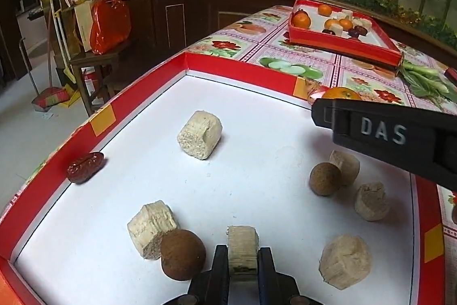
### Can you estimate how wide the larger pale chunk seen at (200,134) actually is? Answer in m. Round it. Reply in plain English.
A gripper closing on the larger pale chunk seen at (200,134) needs an opening of about 0.03 m.

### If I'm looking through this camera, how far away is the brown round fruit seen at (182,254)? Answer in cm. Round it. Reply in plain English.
Along the camera's viewing axis, the brown round fruit seen at (182,254) is 11 cm out.

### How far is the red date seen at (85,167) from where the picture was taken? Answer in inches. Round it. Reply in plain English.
The red date seen at (85,167) lies at roughly 6 in from the camera.

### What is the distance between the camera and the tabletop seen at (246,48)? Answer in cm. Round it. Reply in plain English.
In this image, the depth of the tabletop seen at (246,48) is roughly 33 cm.

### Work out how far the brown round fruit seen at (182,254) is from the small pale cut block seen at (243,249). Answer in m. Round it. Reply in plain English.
Taking depth into account, the brown round fruit seen at (182,254) and the small pale cut block seen at (243,249) are 0.03 m apart.

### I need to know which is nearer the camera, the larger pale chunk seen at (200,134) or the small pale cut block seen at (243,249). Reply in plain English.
In the comparison between the larger pale chunk seen at (200,134) and the small pale cut block seen at (243,249), the closer to the camera is the small pale cut block.

